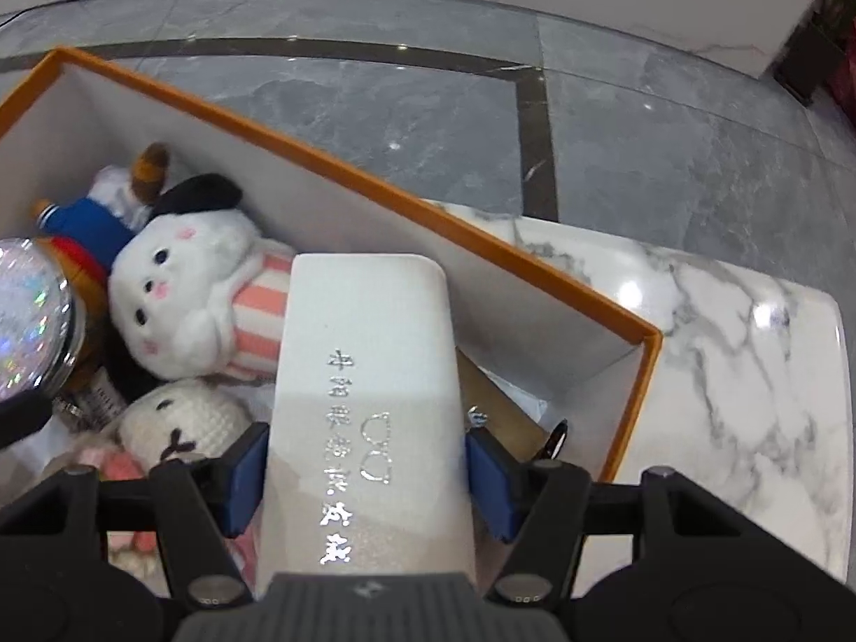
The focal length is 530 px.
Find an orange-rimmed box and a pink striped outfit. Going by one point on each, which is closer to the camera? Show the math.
Orange-rimmed box: at (647, 332), depth: about 15.7 cm
Pink striped outfit: at (261, 313), depth: about 20.9 cm
Comparison: 15.7 < 20.9
Closer: orange-rimmed box
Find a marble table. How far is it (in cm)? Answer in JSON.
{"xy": [752, 388], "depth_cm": 26.5}
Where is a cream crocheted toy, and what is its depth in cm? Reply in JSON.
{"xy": [185, 416], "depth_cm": 20.5}
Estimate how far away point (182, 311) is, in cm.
20.4
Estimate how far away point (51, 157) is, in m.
0.229
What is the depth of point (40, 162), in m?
0.224
